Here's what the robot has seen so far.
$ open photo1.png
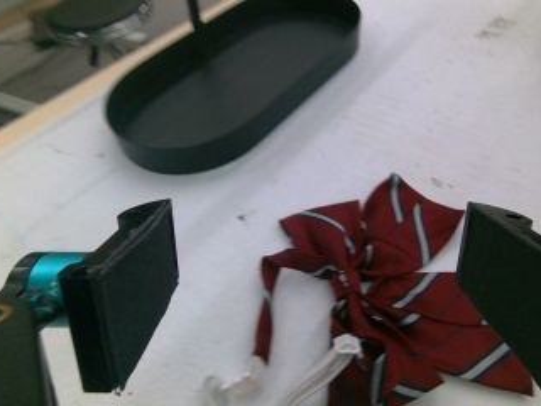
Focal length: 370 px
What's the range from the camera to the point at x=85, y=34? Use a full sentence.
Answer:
In camera coordinates, the point at x=85, y=34 has a depth of 103.4 centimetres.
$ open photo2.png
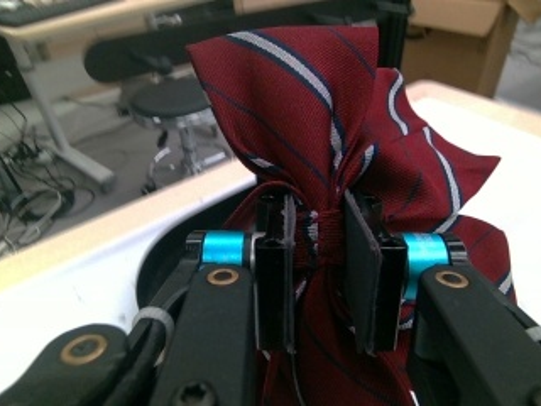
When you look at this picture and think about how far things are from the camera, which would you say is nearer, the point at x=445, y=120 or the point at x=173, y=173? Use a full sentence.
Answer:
Between the point at x=445, y=120 and the point at x=173, y=173, the one that comes first in depth is the point at x=445, y=120.
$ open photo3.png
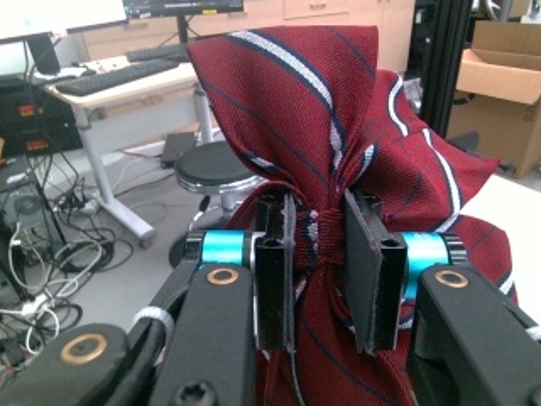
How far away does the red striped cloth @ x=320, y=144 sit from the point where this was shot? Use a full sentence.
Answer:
The estimated depth of the red striped cloth @ x=320, y=144 from the camera is 8.9 centimetres.
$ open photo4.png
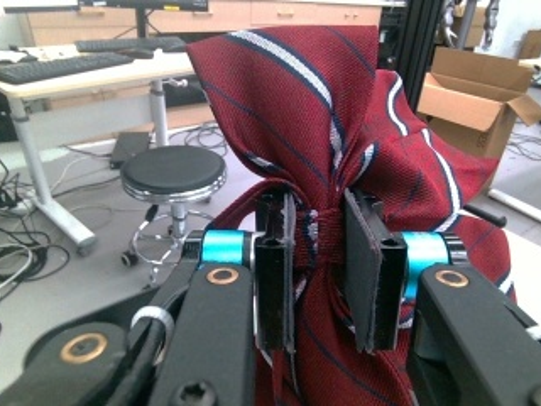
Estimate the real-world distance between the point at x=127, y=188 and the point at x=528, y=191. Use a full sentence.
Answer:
Between the point at x=127, y=188 and the point at x=528, y=191, the distance is 208.8 centimetres.
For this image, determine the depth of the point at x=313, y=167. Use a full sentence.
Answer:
Relative to the camera, the point at x=313, y=167 sits at a depth of 9.1 centimetres.
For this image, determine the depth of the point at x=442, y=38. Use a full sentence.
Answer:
The point at x=442, y=38 has a depth from the camera of 299.3 centimetres.
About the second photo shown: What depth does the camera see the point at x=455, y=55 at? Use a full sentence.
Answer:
The distance from the camera to the point at x=455, y=55 is 179.9 centimetres.
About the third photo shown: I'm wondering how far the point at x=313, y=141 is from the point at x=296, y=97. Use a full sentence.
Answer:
Measured in 3D, the distance from the point at x=296, y=97 to the point at x=313, y=141 is 1.1 centimetres.
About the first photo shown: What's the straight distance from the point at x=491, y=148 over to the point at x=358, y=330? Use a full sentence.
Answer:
The point at x=358, y=330 lies at a distance from the point at x=491, y=148 of about 19.1 centimetres.
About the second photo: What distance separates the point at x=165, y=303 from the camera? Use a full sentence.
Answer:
Along the camera's viewing axis, the point at x=165, y=303 is 6.7 centimetres out.
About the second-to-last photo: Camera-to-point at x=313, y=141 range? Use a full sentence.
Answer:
From where the picture was taken, the point at x=313, y=141 is about 8.8 centimetres away.
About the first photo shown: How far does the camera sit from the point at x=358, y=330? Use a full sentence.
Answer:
The range from the camera to the point at x=358, y=330 is 19.3 centimetres.
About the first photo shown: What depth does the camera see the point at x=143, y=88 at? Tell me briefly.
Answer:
The depth of the point at x=143, y=88 is 37.1 centimetres.
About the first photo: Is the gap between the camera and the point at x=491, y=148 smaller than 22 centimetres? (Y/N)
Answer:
N
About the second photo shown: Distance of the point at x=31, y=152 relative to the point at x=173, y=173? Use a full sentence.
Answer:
distance from the point at x=173, y=173 to the point at x=31, y=152 is roughly 74.2 centimetres
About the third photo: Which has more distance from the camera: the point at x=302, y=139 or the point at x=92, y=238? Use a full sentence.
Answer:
For the point at x=92, y=238 versus the point at x=302, y=139, the deeper object is the point at x=92, y=238.
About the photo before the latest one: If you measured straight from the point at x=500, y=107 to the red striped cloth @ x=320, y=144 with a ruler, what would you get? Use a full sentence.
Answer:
The vector from the point at x=500, y=107 to the red striped cloth @ x=320, y=144 has a length of 202.5 centimetres.
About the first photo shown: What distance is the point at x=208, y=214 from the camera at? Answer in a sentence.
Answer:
The distance between the camera and the point at x=208, y=214 comes out to 27.8 centimetres.
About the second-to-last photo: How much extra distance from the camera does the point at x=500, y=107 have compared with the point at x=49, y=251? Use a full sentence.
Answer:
The additional distance from the camera to the point at x=500, y=107, beyond the point at x=49, y=251, is 28.0 centimetres.
